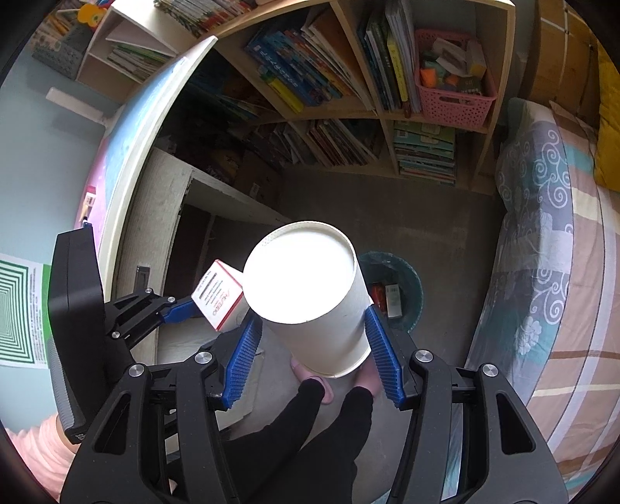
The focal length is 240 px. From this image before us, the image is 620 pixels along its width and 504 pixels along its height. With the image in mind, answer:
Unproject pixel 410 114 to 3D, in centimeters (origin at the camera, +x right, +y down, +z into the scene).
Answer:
(24.6, -34.7, 48.9)

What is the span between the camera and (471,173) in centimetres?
67.0

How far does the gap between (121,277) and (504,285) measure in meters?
0.87

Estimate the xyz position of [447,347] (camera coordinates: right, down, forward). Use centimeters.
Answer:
(48.0, 33.9, 69.9)

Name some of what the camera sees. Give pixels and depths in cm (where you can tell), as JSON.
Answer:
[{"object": "wooden bookshelf", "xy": [349, 97], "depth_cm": 57.3}, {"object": "bin", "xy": [403, 283]}, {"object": "desk", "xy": [155, 128], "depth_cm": 28.7}, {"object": "white paper cup", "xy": [310, 302], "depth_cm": 9.6}]

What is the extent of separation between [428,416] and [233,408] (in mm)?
1048

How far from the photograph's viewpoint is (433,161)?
2.201 feet

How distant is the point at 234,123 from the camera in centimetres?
75.5

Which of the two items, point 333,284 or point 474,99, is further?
point 474,99

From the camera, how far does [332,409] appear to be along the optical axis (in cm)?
81.5

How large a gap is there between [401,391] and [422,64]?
2.029ft

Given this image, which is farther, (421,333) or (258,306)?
(421,333)

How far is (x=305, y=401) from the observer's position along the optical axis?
0.68 meters

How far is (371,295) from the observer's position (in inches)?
30.18

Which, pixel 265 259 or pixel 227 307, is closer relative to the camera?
pixel 265 259

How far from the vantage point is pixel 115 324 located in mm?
128

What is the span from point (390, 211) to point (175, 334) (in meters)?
0.98

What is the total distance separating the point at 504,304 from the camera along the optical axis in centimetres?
41.4
